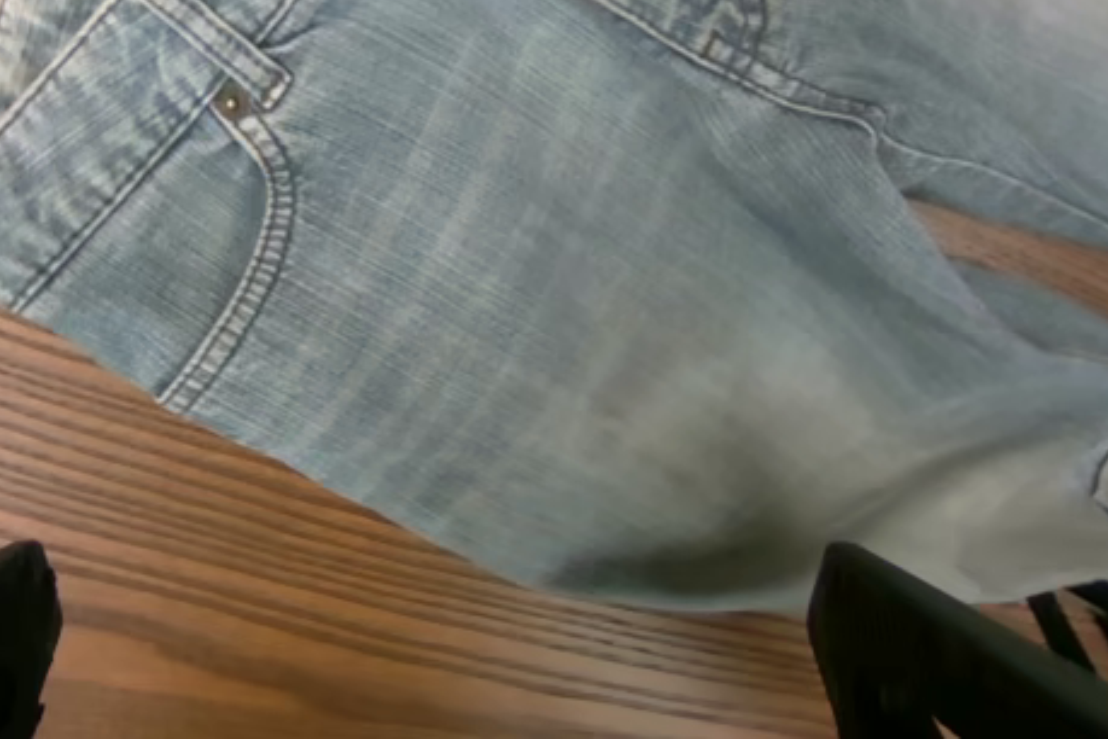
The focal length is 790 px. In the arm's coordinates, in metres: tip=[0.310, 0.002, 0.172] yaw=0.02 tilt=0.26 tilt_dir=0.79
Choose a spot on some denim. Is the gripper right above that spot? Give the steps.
Denim: at (442, 150)
Spot straight below the gripper: (340, 256)
Offset right in the image ≈ 0.036 m
Offset up in the image ≈ 0.035 m
Image right, in the arm's axes = (cos(yaw), sin(yaw)) = (cos(0.02), sin(0.02)) = (1.000, 0.020)
Image up, in the arm's axes = (-sin(yaw), cos(yaw)) = (-0.020, 1.000)
Move = offset right × image right + offset up × image up = 0.036 × (1.000, 0.020) + 0.035 × (-0.020, 1.000) = (0.035, 0.036) m
Goal = tip + move = (0.310, 0.002) + (0.035, 0.036) = (0.345, 0.038) m
Distance to move = √(0.035² + 0.036²) = 0.050 m
Lined up (within 0.02 m)? 0.050 ≥ 0.02, so no
